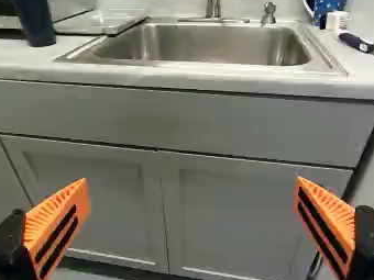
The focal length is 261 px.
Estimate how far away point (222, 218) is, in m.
0.73
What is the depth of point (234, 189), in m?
0.66
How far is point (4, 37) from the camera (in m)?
0.77
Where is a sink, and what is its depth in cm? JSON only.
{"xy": [207, 65], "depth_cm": 55.2}
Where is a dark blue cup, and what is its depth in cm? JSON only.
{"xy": [32, 9], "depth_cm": 63.6}
